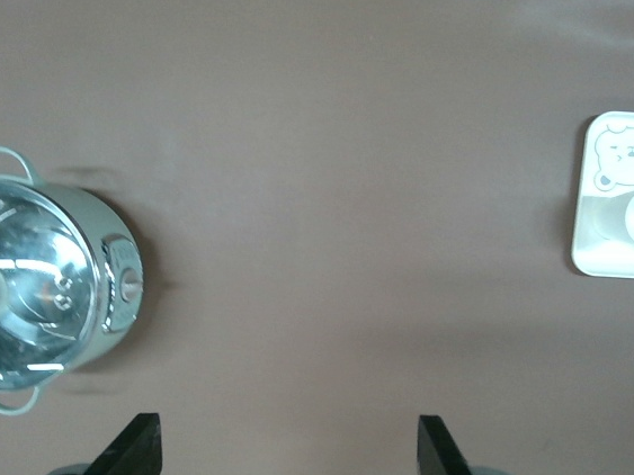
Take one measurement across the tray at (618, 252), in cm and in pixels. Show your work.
True size ≈ 22.4 cm
Edges: (622, 111), (622, 277)
Apparent size = 277 - 111 = 166 px
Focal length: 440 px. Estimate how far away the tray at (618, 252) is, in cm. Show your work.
Depth = focal length × true size / apparent size = 440 × 22.4 / 166 = 59.4 cm
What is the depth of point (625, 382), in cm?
62.5
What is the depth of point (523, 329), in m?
0.62
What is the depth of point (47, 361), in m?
0.53
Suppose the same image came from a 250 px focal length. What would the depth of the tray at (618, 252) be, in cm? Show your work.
Depth = focal length × true size / apparent size = 250 × 22.4 / 166 = 33.7 cm
